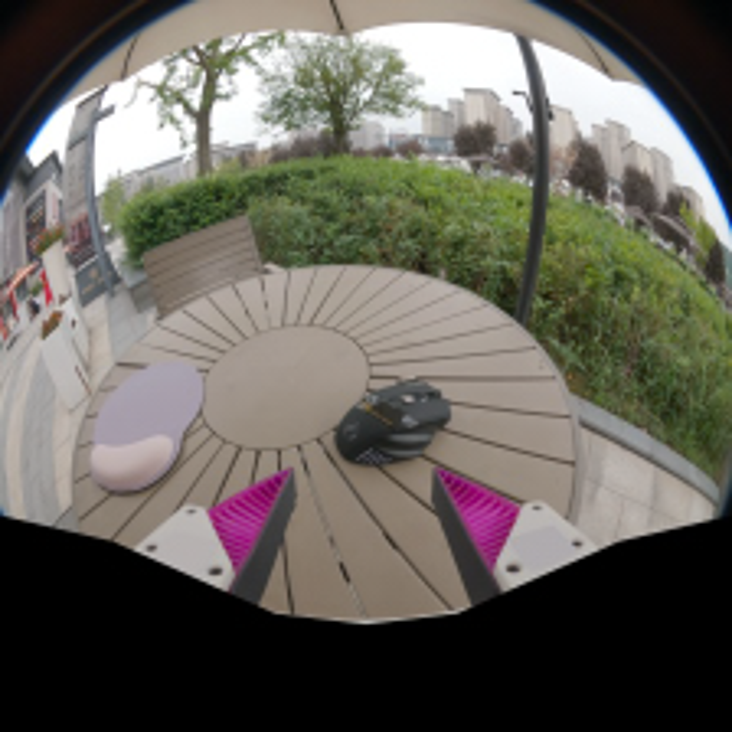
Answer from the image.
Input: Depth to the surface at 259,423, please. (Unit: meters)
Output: 0.321 m
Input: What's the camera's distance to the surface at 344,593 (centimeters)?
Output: 17.7 cm
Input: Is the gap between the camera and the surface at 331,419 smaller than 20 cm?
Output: nope
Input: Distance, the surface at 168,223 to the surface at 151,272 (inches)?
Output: 96.7 in
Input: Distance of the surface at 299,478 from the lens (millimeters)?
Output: 267 mm
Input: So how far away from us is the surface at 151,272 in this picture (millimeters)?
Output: 837 mm
